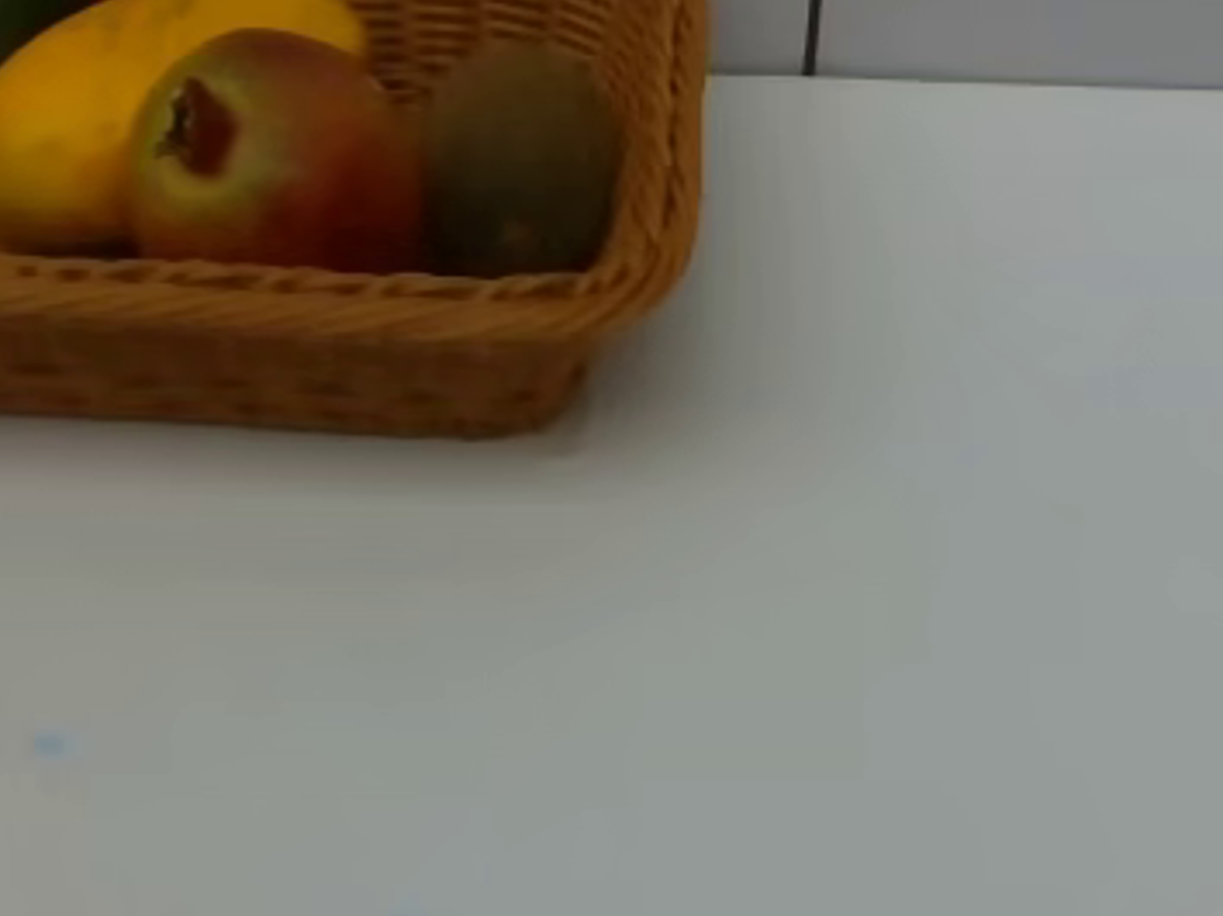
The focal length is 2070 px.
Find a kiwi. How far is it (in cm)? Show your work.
Position in the image: (523, 126)
Edges: (426, 159), (620, 159)
Apparent span = 620 - 426 = 194 px
Physical span: about 5.3 cm
Distance from the camera = focal length * physical span / apparent span = 2070 * 5.3 / 194 = 56.6 cm
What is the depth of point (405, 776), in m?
0.480
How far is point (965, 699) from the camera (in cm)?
50.0
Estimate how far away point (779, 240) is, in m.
0.623
